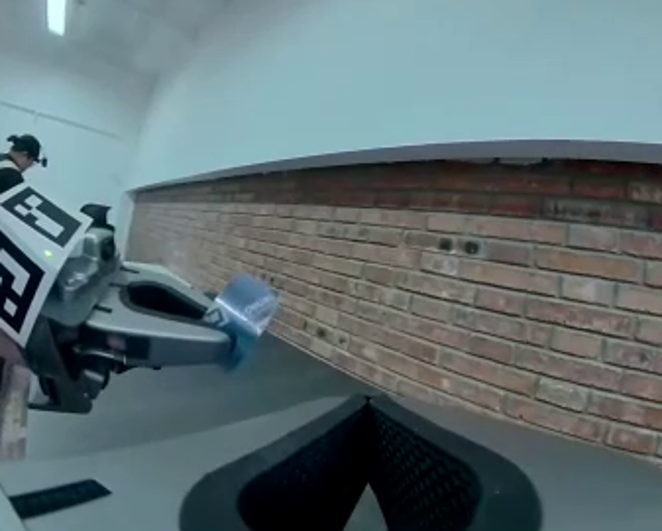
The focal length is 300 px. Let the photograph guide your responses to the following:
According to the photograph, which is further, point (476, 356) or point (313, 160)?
point (313, 160)

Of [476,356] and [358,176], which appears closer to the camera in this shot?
[476,356]

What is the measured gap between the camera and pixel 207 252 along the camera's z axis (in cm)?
172.1

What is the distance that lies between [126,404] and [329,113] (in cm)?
95.5

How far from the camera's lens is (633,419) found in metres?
0.41

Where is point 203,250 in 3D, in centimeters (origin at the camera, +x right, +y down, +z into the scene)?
(-77.1, -8.2, 176.2)

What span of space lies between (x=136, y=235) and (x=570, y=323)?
12.017ft

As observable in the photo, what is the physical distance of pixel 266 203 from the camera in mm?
1339

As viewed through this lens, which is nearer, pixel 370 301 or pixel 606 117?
pixel 606 117

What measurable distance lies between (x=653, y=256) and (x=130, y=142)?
436.8 centimetres

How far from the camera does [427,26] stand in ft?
2.16

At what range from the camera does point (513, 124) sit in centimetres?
51.0

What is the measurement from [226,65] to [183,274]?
135.3 cm

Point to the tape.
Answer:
(244,307)

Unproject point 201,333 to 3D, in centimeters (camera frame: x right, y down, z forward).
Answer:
(-9.8, 5.1, 22.0)

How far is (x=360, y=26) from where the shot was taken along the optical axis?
0.84 metres

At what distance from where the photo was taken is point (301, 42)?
41.74 inches

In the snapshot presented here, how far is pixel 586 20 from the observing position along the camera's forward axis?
1.226ft
